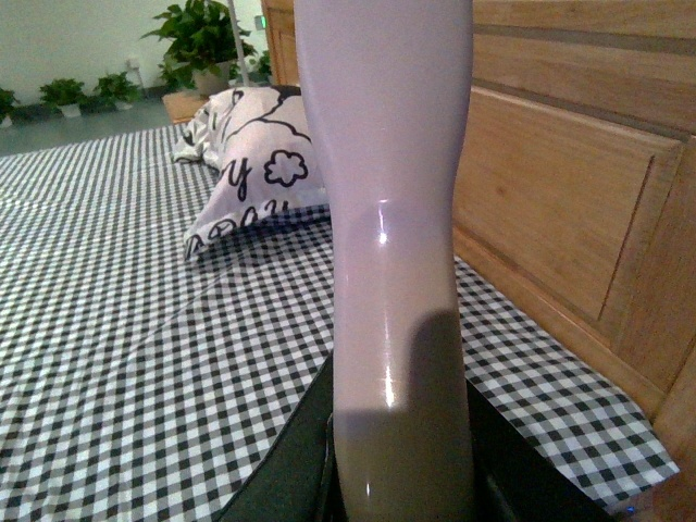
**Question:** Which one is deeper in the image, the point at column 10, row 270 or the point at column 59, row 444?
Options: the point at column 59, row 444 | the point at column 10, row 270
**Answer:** the point at column 10, row 270

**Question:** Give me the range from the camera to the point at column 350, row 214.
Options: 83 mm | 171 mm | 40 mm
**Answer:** 83 mm

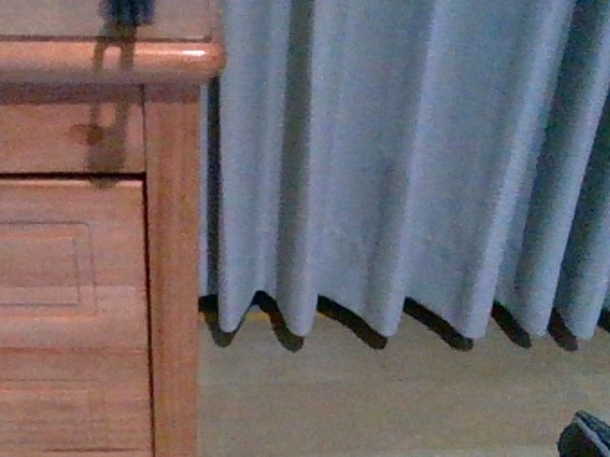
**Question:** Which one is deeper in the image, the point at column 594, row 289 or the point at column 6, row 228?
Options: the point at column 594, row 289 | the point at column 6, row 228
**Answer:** the point at column 594, row 289

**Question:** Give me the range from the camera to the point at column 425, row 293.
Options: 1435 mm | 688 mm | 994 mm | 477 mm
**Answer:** 994 mm

